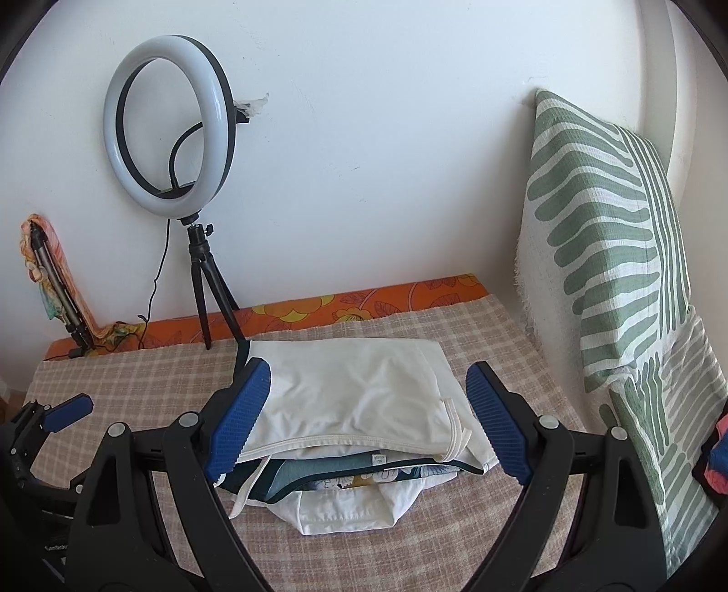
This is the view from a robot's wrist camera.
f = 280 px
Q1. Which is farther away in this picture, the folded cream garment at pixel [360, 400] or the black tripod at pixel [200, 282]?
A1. the black tripod

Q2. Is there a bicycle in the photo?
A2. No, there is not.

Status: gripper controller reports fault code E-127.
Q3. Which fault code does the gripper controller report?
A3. The gripper controller reports fault code E-127.

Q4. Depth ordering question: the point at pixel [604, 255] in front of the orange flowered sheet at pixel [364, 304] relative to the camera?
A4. yes

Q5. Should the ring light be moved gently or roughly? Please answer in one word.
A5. Gently

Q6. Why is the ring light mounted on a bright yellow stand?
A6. The ring light's stand is black, not bright yellow.

